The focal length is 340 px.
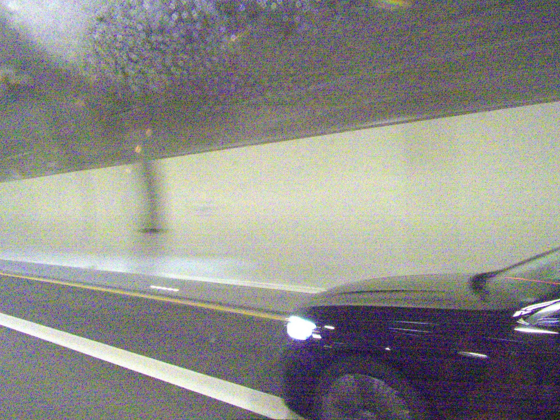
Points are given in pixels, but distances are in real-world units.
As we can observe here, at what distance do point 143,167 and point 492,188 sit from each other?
312 inches

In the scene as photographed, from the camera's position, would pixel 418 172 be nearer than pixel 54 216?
Yes

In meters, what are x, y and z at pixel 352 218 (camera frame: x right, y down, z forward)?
(1.37, 0.15, 6.61)

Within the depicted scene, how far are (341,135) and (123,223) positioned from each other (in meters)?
6.98

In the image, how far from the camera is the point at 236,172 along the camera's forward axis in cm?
784

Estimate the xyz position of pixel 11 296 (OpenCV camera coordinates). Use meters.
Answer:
(-5.50, 1.69, 6.74)

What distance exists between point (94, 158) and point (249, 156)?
5.57 meters

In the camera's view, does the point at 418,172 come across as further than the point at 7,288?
No

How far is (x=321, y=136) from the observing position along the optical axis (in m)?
6.68

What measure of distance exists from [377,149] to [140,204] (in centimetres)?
668

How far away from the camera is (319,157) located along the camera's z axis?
6.82 meters

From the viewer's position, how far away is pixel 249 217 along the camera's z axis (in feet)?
25.5

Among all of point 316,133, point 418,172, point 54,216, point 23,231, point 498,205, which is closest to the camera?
point 498,205

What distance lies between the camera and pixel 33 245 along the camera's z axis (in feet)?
40.5

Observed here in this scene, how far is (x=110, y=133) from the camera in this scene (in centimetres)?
935

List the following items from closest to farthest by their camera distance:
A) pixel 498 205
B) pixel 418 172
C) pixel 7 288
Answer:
pixel 498 205
pixel 418 172
pixel 7 288

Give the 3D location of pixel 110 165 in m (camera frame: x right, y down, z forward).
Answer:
(-5.02, -1.27, 9.94)

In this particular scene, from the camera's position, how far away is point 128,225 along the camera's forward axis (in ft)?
32.3

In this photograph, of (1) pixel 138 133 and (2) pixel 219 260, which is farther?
(1) pixel 138 133

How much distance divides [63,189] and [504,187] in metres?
12.4

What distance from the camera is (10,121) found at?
11152mm

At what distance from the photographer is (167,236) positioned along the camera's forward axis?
29.5ft

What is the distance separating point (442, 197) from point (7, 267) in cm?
1234
